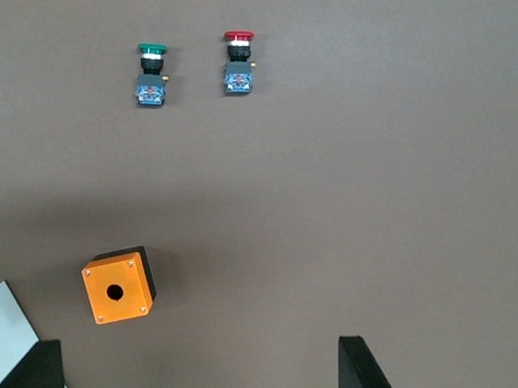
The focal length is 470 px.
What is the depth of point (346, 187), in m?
0.647
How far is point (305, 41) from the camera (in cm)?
62.0
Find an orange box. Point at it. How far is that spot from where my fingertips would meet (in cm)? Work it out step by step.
Where the fingertips would meet: at (201, 346), depth: about 16.4 cm
Orange box: at (117, 277), depth: about 61.1 cm
Forward = object depth - fingertip depth = 61.1 - 16.4 = 44.7 cm
Right of the fingertips: about -13.9 cm
Down from the fingertips: about 7.3 cm
Straight-line distance = sqrt(forward^2 + right^2 + down^2) = sqrt(44.7^2 + (-13.9)^2 + 7.3^2) = 47.4 cm
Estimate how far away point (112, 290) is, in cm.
62.2
